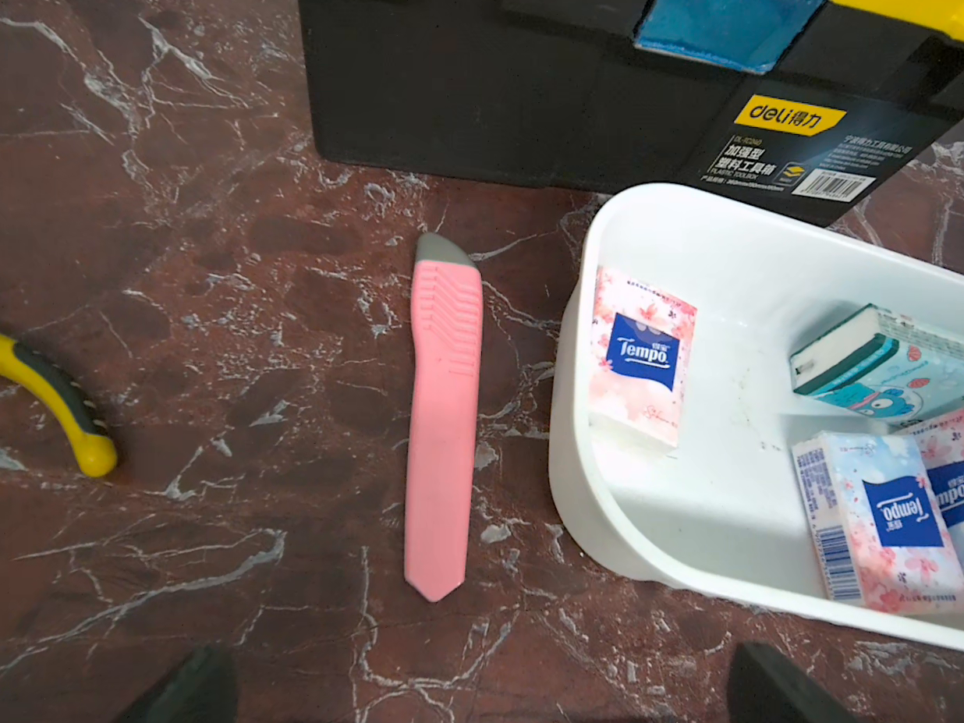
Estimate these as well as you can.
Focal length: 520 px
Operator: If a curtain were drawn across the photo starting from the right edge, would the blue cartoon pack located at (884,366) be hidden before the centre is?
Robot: Yes
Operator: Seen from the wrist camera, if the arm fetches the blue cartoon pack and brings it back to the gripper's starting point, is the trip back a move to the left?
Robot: Yes
